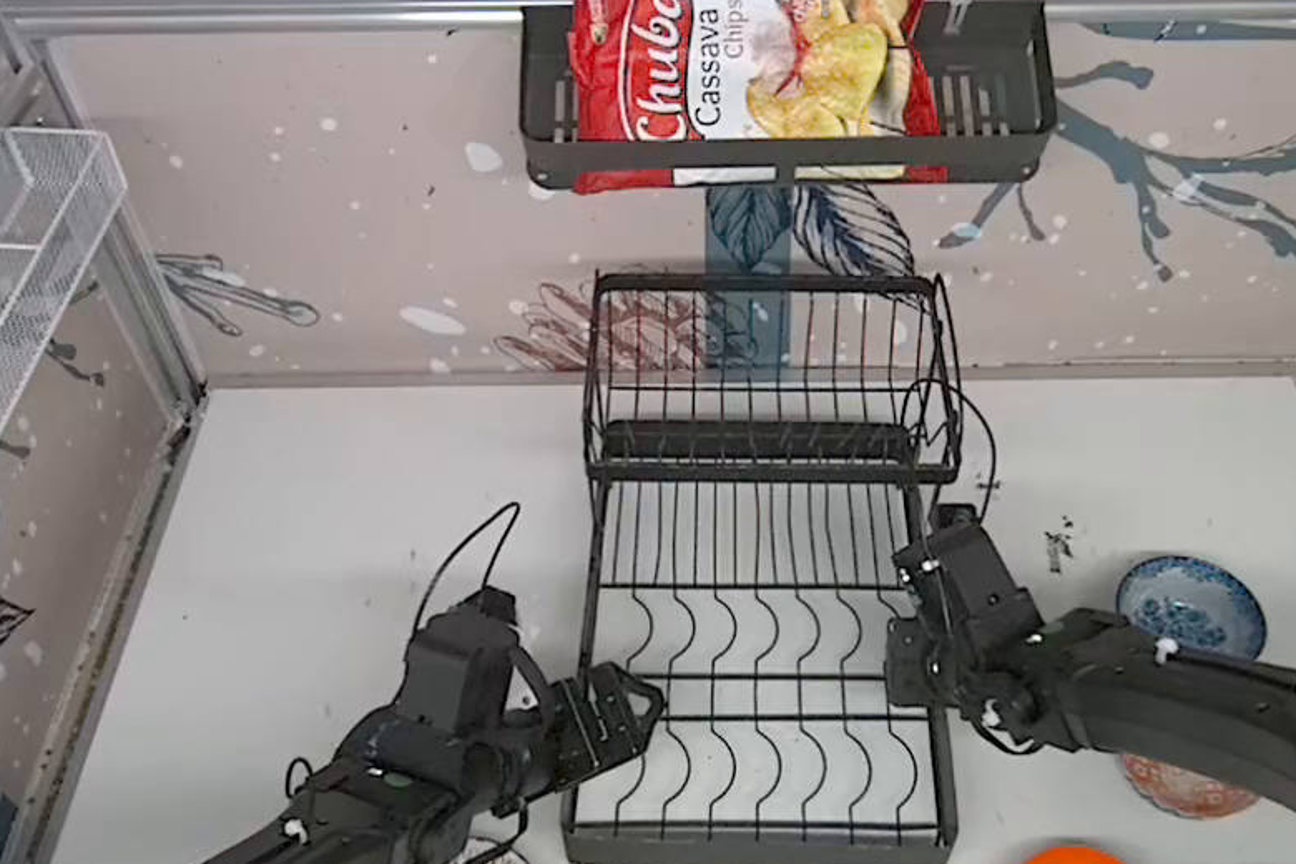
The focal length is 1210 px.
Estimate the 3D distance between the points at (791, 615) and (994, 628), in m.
0.30
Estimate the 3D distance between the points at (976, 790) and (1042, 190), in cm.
56.6
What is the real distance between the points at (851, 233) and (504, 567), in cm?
55.0
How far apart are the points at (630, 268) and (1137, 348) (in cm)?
54.6
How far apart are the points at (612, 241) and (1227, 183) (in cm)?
58.5
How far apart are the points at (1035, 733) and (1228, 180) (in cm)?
67.2
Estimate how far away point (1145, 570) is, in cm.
102.8
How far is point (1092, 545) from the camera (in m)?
1.11
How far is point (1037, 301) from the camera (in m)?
1.23
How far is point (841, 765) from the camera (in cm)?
95.1
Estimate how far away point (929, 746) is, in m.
0.94
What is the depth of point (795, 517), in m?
1.10
